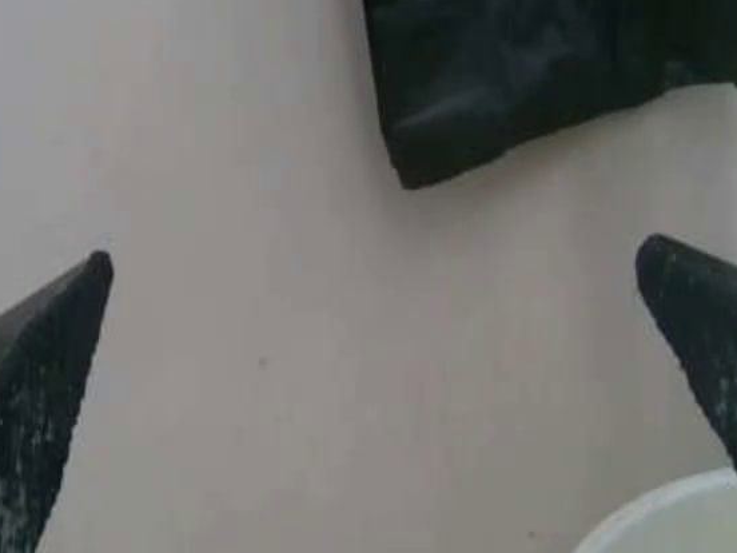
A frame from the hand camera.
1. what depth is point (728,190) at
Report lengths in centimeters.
53.1 centimeters.
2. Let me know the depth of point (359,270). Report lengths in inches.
Close to 19.9 inches.
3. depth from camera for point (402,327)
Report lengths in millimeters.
Approximately 519 millimeters.
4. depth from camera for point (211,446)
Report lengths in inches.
About 20.4 inches.
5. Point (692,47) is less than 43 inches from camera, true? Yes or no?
yes
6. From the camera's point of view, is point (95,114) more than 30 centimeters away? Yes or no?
yes
